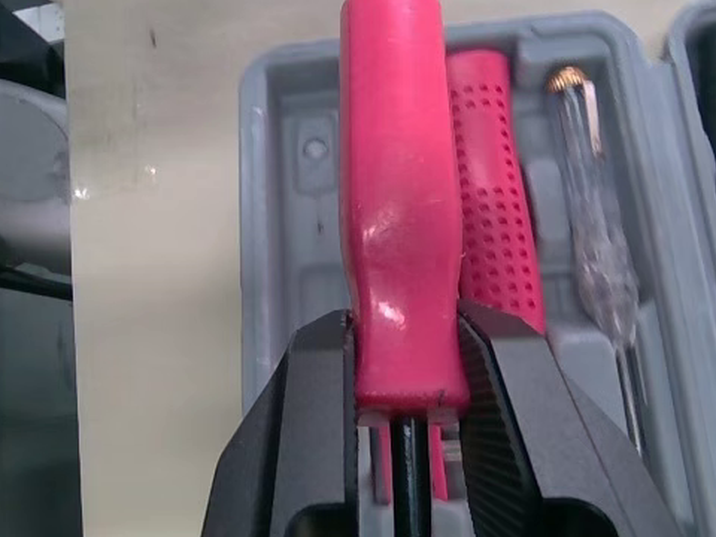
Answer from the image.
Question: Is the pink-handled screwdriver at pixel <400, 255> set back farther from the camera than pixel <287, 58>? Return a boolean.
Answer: False

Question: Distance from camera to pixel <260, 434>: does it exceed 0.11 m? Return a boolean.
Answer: False

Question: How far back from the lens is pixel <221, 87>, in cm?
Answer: 20.4 cm.

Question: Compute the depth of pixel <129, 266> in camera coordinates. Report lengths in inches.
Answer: 7.5 in.

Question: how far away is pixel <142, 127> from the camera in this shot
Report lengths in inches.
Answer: 8.0 in.

